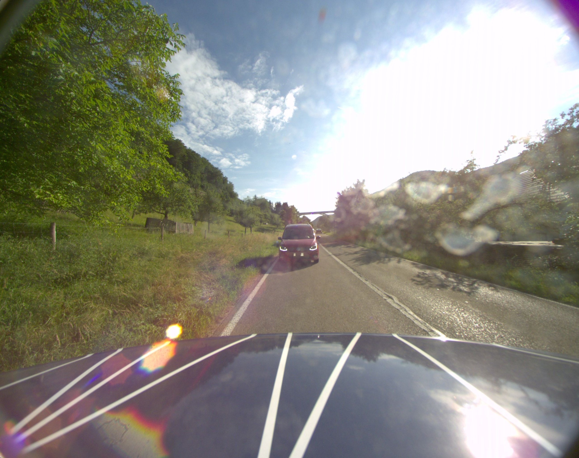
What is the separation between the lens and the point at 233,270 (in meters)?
7.85

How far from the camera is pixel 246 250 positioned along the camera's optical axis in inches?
485

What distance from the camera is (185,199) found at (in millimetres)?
15495

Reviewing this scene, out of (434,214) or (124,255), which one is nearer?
(124,255)

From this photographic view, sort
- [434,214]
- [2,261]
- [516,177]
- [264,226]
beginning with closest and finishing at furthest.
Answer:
[2,261] < [516,177] < [434,214] < [264,226]

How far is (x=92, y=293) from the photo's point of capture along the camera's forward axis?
13.6ft

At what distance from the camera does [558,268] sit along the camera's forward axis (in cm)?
549

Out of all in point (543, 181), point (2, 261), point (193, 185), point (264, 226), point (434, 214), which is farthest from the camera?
point (264, 226)

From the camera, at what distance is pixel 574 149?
19.5 feet

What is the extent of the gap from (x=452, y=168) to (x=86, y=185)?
22504mm

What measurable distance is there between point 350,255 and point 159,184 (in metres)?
10.00

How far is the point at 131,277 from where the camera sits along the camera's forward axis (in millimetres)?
5489

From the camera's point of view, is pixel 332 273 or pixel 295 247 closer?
pixel 332 273

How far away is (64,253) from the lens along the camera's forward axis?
5.07m

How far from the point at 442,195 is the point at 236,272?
17782 mm

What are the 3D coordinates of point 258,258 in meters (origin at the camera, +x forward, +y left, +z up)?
(10.63, 1.66, -1.41)

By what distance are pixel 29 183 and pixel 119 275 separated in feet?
10.5

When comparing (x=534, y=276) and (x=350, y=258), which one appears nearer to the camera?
(x=534, y=276)

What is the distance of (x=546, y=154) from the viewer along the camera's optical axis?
22.3 ft

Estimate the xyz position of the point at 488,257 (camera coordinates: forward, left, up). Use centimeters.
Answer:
(886, -863, -112)

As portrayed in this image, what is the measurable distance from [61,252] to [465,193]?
22830 mm

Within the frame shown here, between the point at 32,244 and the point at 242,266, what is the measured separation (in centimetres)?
612

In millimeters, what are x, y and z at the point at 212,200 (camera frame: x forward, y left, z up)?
(23437, 9038, 3479)
